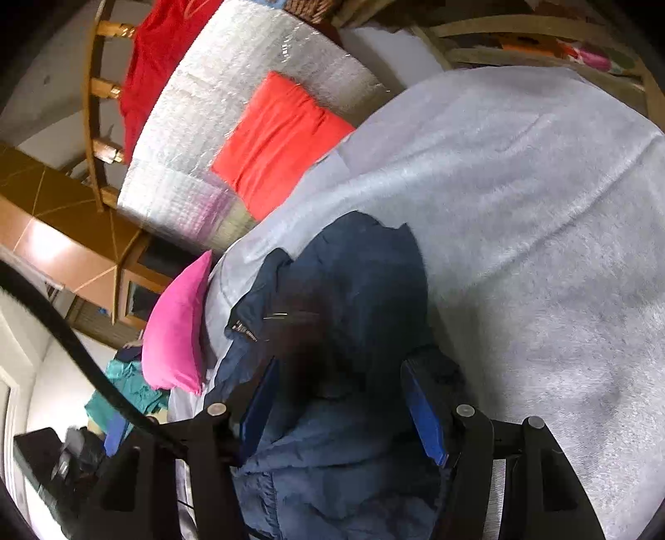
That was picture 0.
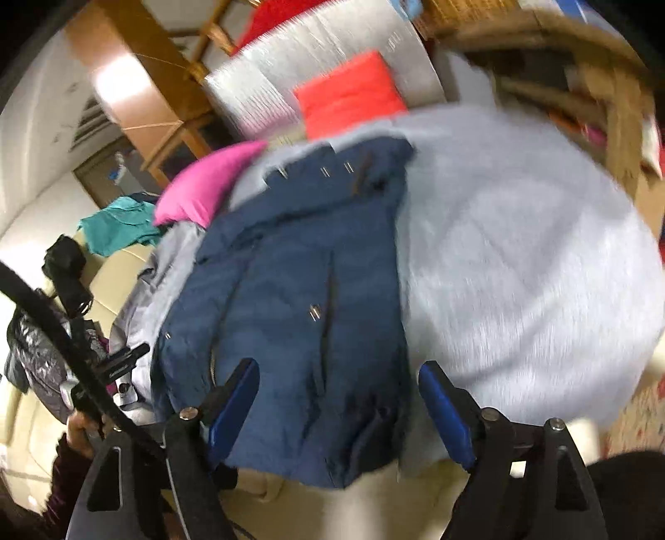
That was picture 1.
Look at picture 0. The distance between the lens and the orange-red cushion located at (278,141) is 0.579 m.
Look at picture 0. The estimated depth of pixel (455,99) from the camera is 0.240 m.
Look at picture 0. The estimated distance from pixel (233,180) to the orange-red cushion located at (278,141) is 0.222 m.
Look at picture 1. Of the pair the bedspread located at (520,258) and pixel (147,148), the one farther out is pixel (147,148).
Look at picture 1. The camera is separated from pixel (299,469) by 0.176 m.
